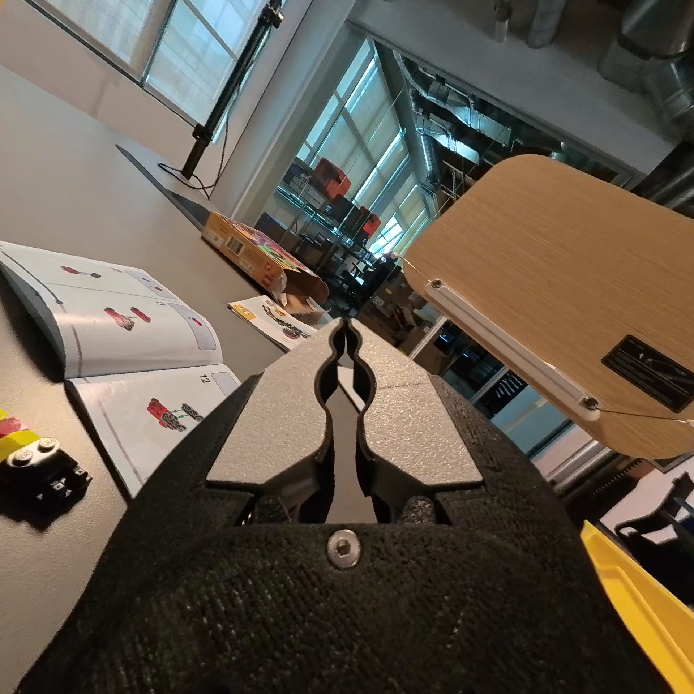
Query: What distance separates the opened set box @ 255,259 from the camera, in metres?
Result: About 0.441 m.
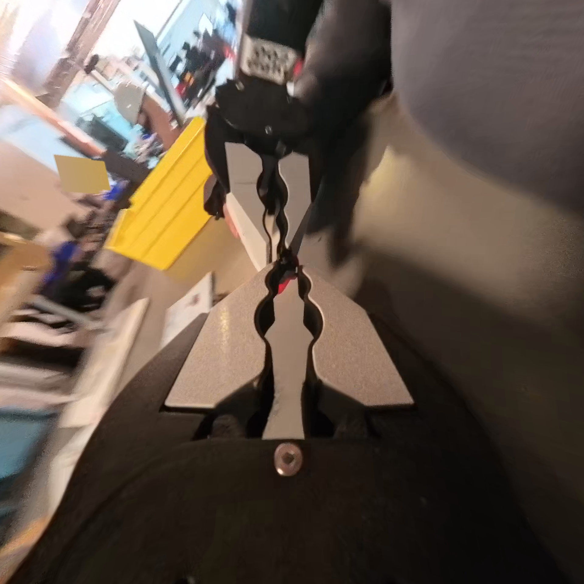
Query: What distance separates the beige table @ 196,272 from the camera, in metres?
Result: About 0.402 m.
